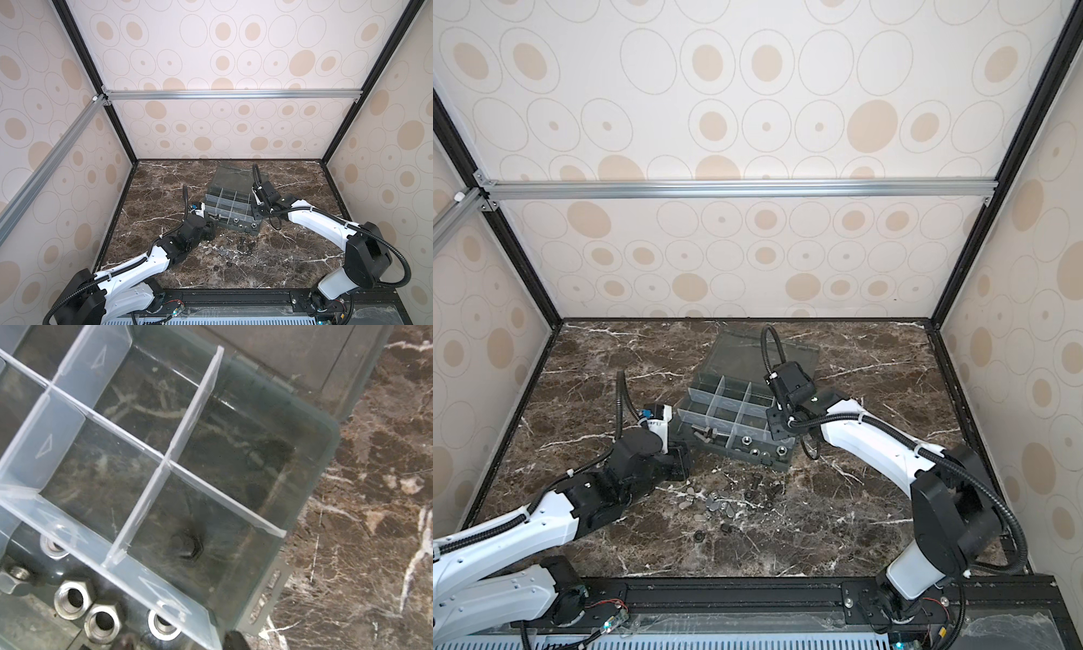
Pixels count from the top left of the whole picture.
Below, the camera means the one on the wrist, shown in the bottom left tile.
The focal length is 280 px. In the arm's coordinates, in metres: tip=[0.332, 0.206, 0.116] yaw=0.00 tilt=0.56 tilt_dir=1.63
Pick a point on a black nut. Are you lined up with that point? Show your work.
Black nut: at (185, 546)
Where the gripper would land: (182, 580)
Gap right in the picture ≈ 0.003 m
Gap up in the picture ≈ 0.022 m
Picture right, in the arm's axes = (cos(yaw), sin(yaw)) = (cos(0.00), sin(0.00)) = (1.000, 0.000)
Picture up, in the arm's axes = (-sin(yaw), cos(yaw)) = (0.000, 1.000)
Move = gap right × picture right + gap up × picture up = 0.003 × (1.000, 0.000) + 0.022 × (0.000, 1.000) = (0.003, 0.022) m
New position = tip + move = (0.332, 0.206) + (0.003, 0.022) = (0.335, 0.228) m
Length of the move = √(0.003² + 0.022²) = 0.022 m
Lined up (within 0.02 m)? 0.022 ≥ 0.02, so no
